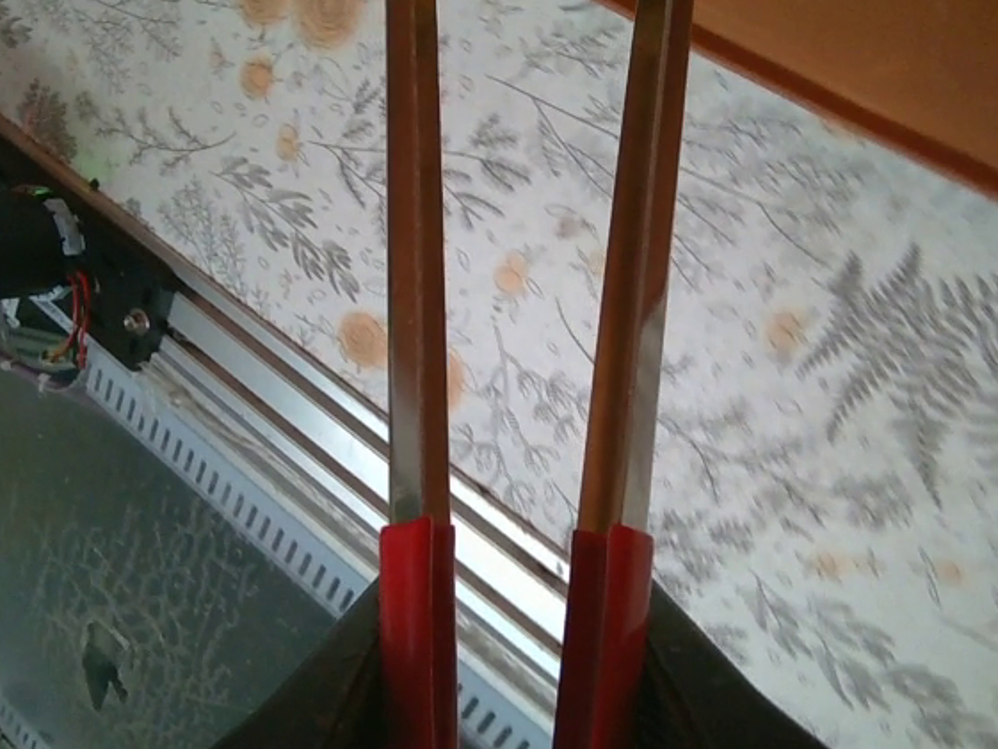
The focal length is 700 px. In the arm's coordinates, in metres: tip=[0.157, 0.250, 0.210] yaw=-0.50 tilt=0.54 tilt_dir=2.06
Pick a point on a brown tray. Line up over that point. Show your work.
Brown tray: pixel (922, 41)
Going straight down, the gripper lands at: (510, 601)
Gap right in the picture ≈ 0.056 m
Gap up in the picture ≈ 0.110 m
Picture right, in the arm's axes = (cos(yaw), sin(yaw)) = (cos(-0.50), sin(-0.50)) = (0.878, -0.479)
Picture up, in the arm's axes = (-sin(yaw), cos(yaw)) = (0.479, 0.878)
Move = gap right × picture right + gap up × picture up = 0.056 × (0.878, -0.479) + 0.110 × (0.479, 0.878) = (0.102, 0.070) m
New position = tip + move = (0.157, 0.250) + (0.102, 0.070) = (0.259, 0.320) m
Length of the move = √(0.102² + 0.070²) = 0.124 m
Lined up to begin with (within 0.02 m)? 0.124 ≥ 0.02, so no
